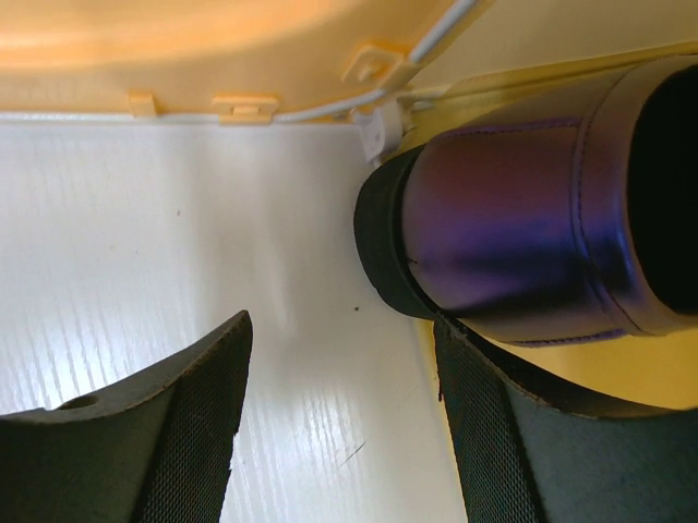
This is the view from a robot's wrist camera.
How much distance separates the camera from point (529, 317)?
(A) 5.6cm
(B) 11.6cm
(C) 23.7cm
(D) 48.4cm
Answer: (B)
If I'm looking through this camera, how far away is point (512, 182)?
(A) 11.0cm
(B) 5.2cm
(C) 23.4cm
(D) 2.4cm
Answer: (A)
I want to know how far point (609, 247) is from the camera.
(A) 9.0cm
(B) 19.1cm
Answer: (A)
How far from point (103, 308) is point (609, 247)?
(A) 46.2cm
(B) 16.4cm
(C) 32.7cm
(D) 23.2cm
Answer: (B)
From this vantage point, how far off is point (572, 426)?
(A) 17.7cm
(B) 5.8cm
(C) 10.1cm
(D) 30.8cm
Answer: (B)
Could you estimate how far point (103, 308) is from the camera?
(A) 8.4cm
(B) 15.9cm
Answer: (B)
